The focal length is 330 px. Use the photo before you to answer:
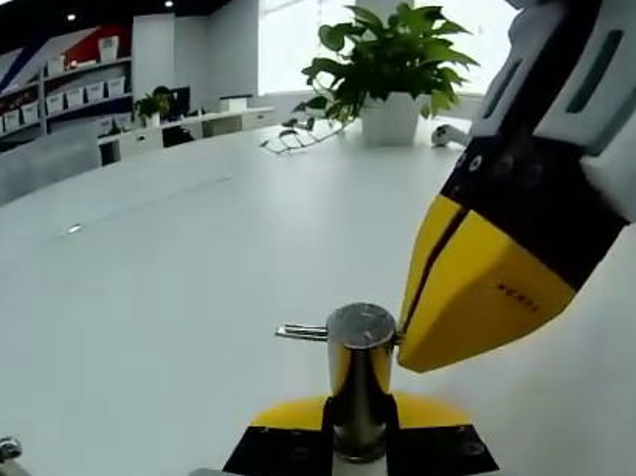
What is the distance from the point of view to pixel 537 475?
81mm

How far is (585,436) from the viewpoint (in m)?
0.09

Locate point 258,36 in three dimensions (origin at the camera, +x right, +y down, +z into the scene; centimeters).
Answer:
(-87.2, -270.8, 376.9)

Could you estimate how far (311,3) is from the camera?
9.884 ft

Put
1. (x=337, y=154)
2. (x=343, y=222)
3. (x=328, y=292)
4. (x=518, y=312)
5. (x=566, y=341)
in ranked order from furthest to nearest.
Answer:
1. (x=337, y=154)
2. (x=343, y=222)
3. (x=328, y=292)
4. (x=566, y=341)
5. (x=518, y=312)

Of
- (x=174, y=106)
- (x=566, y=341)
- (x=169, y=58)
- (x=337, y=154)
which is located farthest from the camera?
(x=169, y=58)

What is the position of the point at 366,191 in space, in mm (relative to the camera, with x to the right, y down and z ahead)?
(62, -60, 412)

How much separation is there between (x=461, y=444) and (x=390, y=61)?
73.4 cm

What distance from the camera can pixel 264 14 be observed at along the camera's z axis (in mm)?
3613

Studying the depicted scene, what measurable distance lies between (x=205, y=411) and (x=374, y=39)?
0.80 metres

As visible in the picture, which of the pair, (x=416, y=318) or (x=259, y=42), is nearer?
(x=416, y=318)

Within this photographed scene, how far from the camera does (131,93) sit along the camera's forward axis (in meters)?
4.04

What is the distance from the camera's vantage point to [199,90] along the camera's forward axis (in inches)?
191.97

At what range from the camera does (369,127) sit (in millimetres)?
733

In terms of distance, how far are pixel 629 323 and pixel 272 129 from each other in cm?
118.8

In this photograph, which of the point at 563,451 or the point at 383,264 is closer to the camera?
the point at 563,451

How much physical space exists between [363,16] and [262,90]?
12.431 feet

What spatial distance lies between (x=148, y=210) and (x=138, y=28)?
17.811ft

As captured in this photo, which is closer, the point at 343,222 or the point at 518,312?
the point at 518,312

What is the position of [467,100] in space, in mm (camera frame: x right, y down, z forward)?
(1074, -1038, 2082)

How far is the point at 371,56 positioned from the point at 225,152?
0.40 meters

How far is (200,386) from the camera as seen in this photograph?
0.470 feet

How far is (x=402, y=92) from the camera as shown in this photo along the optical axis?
2.180 feet
